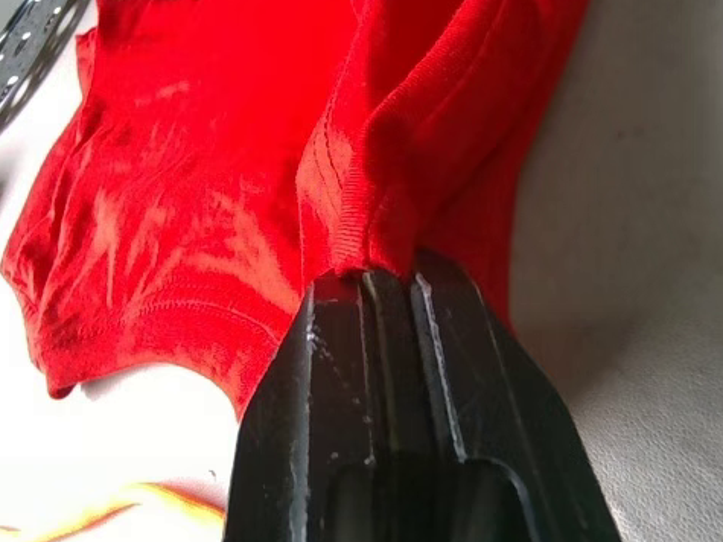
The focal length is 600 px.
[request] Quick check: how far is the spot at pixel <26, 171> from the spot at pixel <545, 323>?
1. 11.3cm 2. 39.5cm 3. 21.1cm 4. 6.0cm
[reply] 2
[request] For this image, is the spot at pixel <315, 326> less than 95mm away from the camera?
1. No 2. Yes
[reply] 2
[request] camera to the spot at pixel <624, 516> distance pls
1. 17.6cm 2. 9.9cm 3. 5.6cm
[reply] 2
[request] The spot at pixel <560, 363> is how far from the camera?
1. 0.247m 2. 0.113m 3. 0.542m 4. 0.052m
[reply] 2
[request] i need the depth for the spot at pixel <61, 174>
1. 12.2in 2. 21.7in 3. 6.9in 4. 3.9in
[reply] 1
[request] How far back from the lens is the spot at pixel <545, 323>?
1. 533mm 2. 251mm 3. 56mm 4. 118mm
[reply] 4
